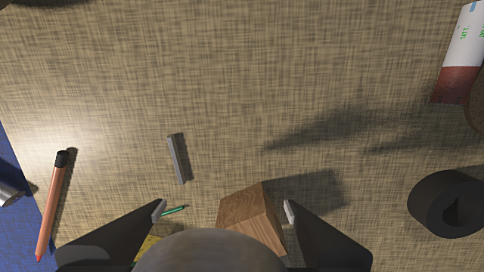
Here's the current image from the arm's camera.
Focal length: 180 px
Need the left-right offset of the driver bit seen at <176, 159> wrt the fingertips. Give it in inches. 1.8 inches left
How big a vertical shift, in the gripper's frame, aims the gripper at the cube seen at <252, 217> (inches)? 0.7 inches down
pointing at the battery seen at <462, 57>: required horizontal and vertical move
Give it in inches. 6.3 inches right; 3.7 inches up
